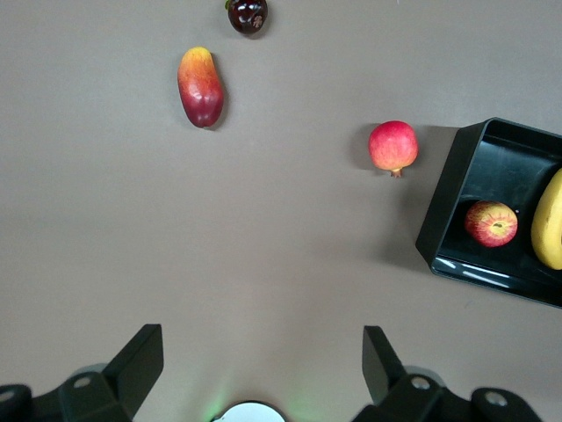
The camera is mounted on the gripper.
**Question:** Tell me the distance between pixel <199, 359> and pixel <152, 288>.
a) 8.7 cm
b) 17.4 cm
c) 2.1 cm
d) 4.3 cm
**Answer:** b)

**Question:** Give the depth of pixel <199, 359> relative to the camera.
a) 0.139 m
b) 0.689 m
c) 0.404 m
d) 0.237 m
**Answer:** b)

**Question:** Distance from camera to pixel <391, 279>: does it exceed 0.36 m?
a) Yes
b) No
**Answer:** a)

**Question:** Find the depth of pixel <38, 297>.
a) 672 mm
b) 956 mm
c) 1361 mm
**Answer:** a)

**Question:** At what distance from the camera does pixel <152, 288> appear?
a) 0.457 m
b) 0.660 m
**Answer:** b)

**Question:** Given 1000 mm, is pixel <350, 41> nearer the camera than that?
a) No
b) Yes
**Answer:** b)

